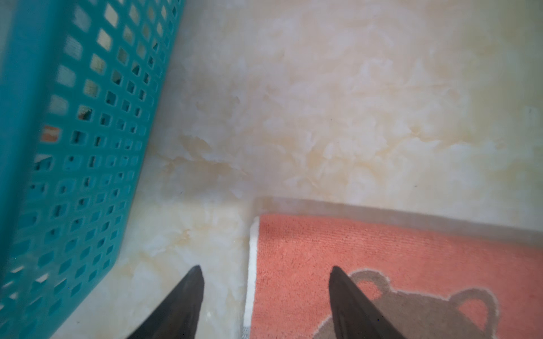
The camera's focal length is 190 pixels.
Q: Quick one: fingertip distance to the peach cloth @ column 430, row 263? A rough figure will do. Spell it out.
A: five inches
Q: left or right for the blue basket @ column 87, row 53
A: left
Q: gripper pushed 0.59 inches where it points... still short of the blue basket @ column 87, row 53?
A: yes
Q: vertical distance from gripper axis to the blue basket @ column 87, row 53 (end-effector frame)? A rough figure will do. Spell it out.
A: up four inches
